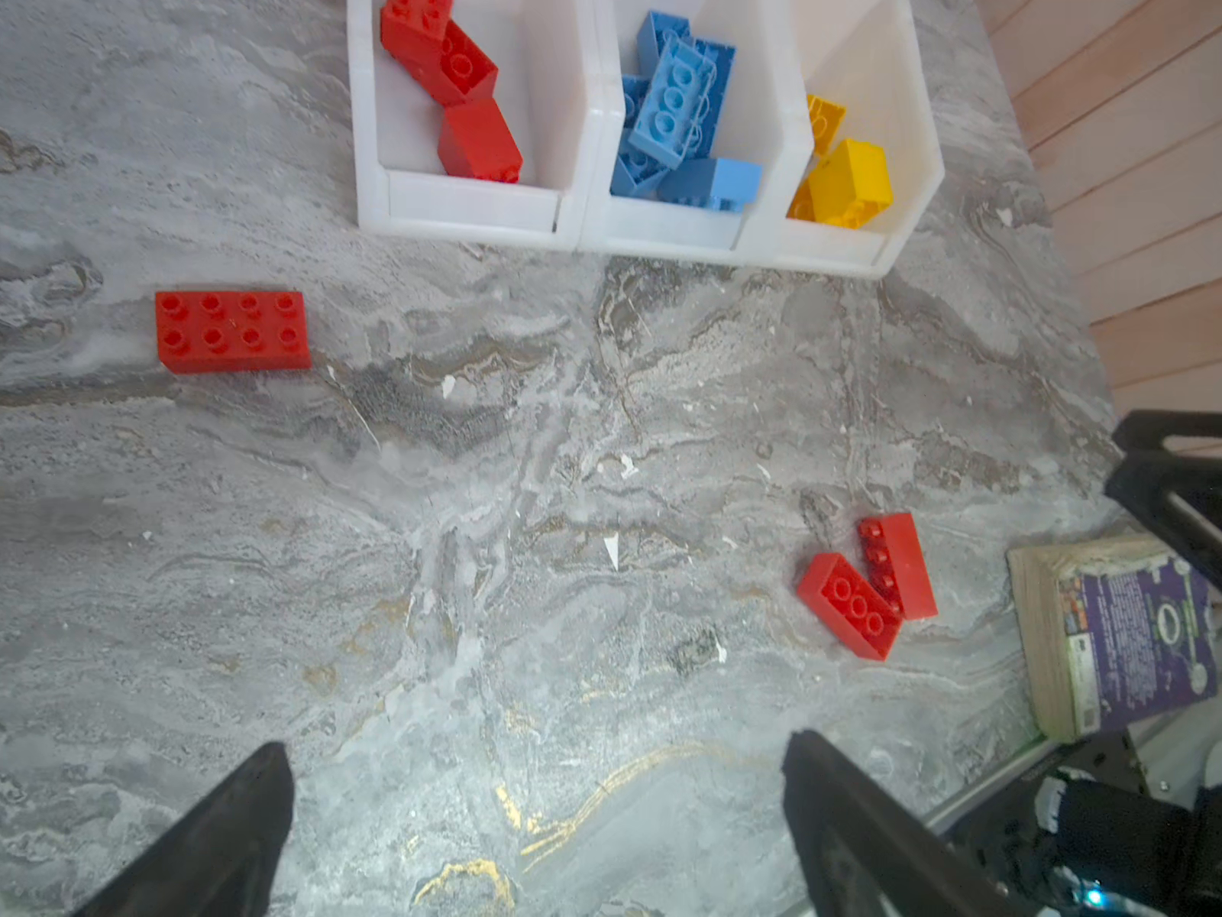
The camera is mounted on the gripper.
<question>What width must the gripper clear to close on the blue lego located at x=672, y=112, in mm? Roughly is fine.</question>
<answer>Measured across, the blue lego located at x=672, y=112 comes to 35 millimeters.</answer>
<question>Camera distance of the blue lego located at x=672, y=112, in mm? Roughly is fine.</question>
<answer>The depth of the blue lego located at x=672, y=112 is 295 millimeters.</answer>
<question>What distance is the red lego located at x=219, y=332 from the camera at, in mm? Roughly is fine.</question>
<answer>The red lego located at x=219, y=332 appears at a camera distance of 242 millimeters.</answer>
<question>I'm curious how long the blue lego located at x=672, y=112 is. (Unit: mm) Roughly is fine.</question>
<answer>The longest side of the blue lego located at x=672, y=112 is approximately 70 millimeters.</answer>
